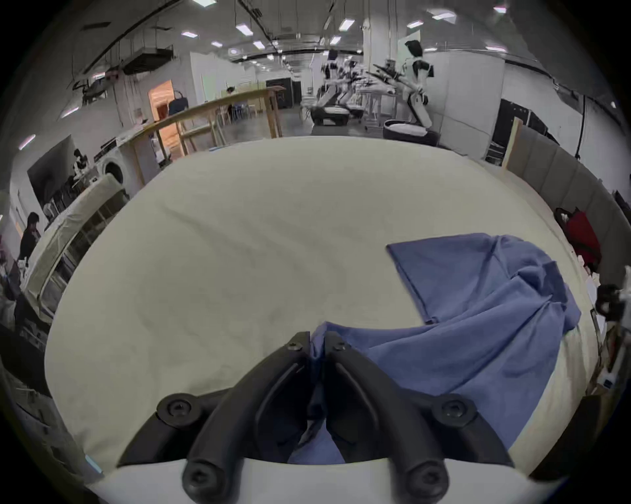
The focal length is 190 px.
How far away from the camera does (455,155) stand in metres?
0.682

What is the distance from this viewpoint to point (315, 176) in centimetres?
43.8

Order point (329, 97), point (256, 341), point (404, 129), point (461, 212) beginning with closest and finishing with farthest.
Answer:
point (256, 341), point (461, 212), point (404, 129), point (329, 97)

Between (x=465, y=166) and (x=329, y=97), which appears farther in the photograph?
(x=329, y=97)

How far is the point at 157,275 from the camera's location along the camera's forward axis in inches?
9.47

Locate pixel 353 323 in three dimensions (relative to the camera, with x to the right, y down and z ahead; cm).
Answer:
(4.1, 7.7, 19.3)

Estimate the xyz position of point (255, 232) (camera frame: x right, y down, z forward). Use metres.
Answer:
(-0.101, -0.034, 0.299)

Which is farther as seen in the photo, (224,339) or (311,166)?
(311,166)

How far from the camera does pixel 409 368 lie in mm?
126

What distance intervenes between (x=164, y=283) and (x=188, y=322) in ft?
0.320

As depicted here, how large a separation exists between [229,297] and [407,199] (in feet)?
1.248

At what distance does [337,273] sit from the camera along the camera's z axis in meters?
0.239

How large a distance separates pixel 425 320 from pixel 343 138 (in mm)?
802

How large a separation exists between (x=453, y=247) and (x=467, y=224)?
0.141 m

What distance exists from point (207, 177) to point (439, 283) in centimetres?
64.5

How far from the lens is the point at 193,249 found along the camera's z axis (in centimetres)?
27.8

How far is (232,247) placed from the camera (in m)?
0.278

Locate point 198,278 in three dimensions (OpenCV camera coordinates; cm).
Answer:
(-17.2, 3.8, 23.7)

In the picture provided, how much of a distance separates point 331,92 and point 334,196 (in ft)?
11.297

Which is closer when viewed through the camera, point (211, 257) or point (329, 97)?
point (211, 257)

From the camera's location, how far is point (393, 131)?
1.806m

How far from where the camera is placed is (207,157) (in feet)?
2.205

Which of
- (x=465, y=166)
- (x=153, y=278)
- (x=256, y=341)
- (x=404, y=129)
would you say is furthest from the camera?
(x=404, y=129)
